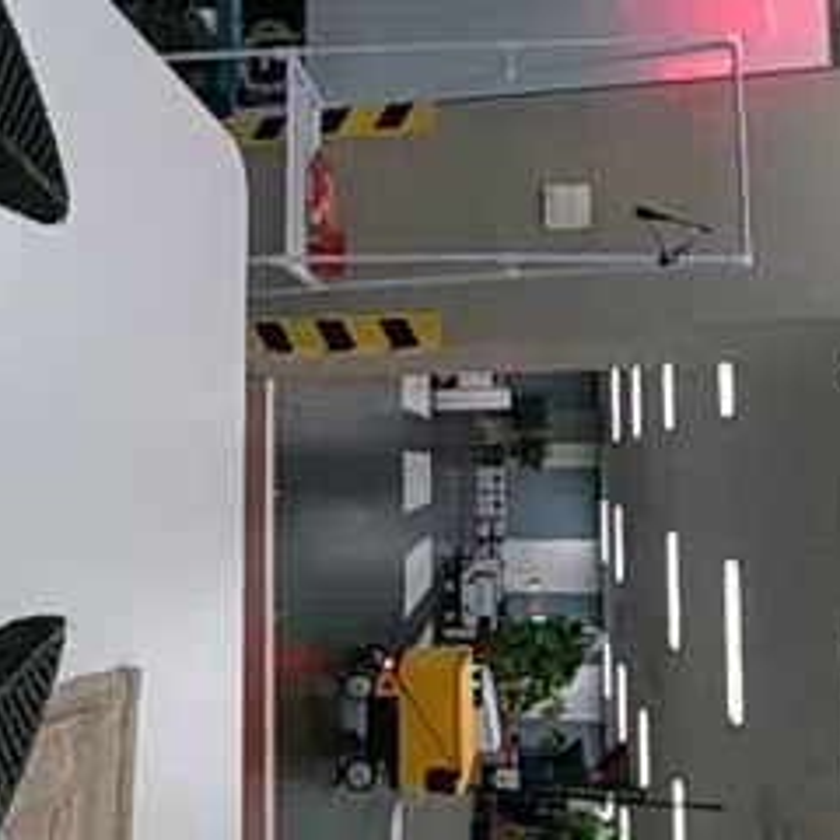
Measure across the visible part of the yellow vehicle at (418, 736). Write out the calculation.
Real size ≈ 77.1 cm
Opposite edges: (418, 649), (418, 792)
Apparent size = 792 − 649 = 143 px
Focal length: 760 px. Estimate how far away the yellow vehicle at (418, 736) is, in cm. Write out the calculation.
Distance from the camera = focal length × real size ÷ apparent size = 760 × 77.1 ÷ 143 = 409.8 cm
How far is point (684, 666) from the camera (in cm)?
805.6
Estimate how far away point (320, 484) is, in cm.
410.6
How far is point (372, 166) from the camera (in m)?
2.228
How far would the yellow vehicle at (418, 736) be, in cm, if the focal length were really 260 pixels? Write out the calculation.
Distance from the camera = focal length × real size ÷ apparent size = 260 × 77.1 ÷ 143 = 140.2 cm
